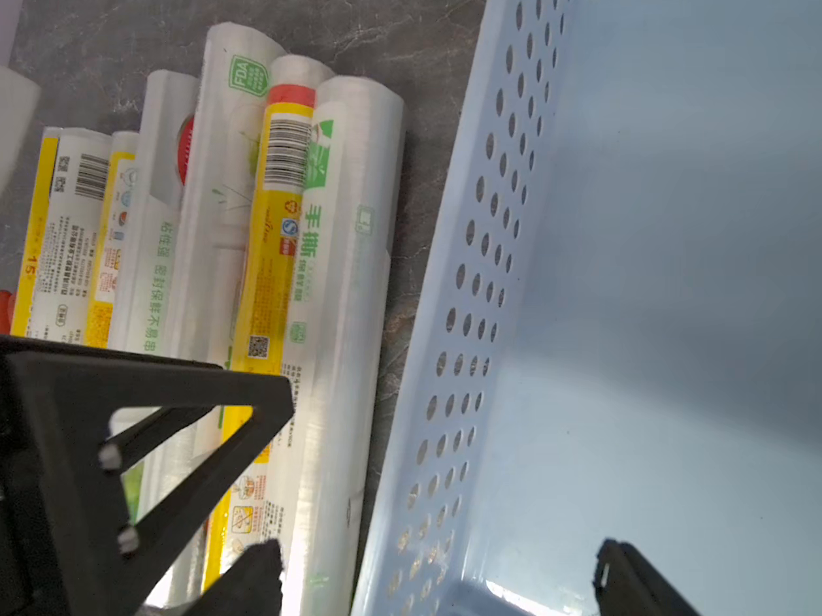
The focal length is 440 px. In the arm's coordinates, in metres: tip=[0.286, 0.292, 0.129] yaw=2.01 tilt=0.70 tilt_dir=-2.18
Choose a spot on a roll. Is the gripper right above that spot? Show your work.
Roll: pixel (338, 296)
Spot straight below the gripper: (534, 478)
Gap right in the picture ≈ -0.086 m
Gap up in the picture ≈ 0.078 m
Picture right, in the arm's axes = (cos(yaw), sin(yaw)) = (cos(2.01), sin(2.01)) = (-0.425, 0.905)
Picture up, in the arm's axes = (-sin(yaw), cos(yaw)) = (-0.905, -0.425)
Move = gap right · picture right + gap up · picture up = -0.086 · (-0.425, 0.905) + 0.078 · (-0.905, -0.425) = (-0.034, -0.111) m
New position = tip + move = (0.286, 0.292) + (-0.034, -0.111) = (0.252, 0.181) m
Length of the move = √((-0.034)² + (-0.111)²) = 0.116 m
Lined up (within 0.02 m)? 0.116 ≥ 0.02, so no
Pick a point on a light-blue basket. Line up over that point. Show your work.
Light-blue basket: pixel (734, 343)
Spot straight below the gripper: (534, 478)
Gap right in the picture ≈ 0.080 m
Gap up in the picture ≈ 0.055 m
Picture right, in the arm's axes = (cos(yaw), sin(yaw)) = (cos(2.01), sin(2.01)) = (-0.425, 0.905)
Picture up, in the arm's axes = (-sin(yaw), cos(yaw)) = (-0.905, -0.425)
Move = gap right · picture right + gap up · picture up = 0.080 · (-0.425, 0.905) + 0.055 · (-0.905, -0.425) = (-0.084, 0.049) m
New position = tip + move = (0.286, 0.292) + (-0.084, 0.049) = (0.202, 0.341) m
Length of the move = √((-0.084)² + 0.049²) = 0.097 m
Lined up before the move (within 0.02 m)? 0.097 ≥ 0.02, so no
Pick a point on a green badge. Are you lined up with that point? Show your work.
Green badge: pixel (246, 79)
Spot straight below the gripper: (534, 478)
Gap right in the picture ≈ -0.149 m
Gap up in the picture ≈ 0.198 m
Picture right, in the arm's axes = (cos(yaw), sin(yaw)) = (cos(2.01), sin(2.01)) = (-0.425, 0.905)
Picture up, in the arm's axes = (-sin(yaw), cos(yaw)) = (-0.905, -0.425)
Move = gap right · picture right + gap up · picture up = -0.149 · (-0.425, 0.905) + 0.198 · (-0.905, -0.425) = (-0.116, -0.219) m
New position = tip + move = (0.286, 0.292) + (-0.116, -0.219) = (0.170, 0.073) m
Length of the move = √((-0.116)² + (-0.219)²) = 0.248 m
Lined up (within 0.02 m)? 0.248 ≥ 0.02, so no
